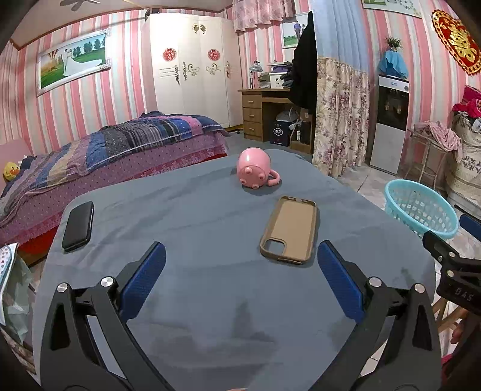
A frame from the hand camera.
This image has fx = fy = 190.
Would the lens need a longer focus distance for the white wardrobe seen at (192, 75) than for the pink pig mug seen at (255, 171)? Answer in JSON.

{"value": "yes"}

Does the pink pig mug seen at (255, 171) fall short of being as close to the camera as the white wardrobe seen at (192, 75)? Answer in JSON.

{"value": "no"}

A caption banner slides in from one edge of the photo. From which edge, bottom or top, must it come to cover the pink pig mug seen at (255, 171) before the white wardrobe seen at (192, 75)? Answer in JSON.

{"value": "bottom"}

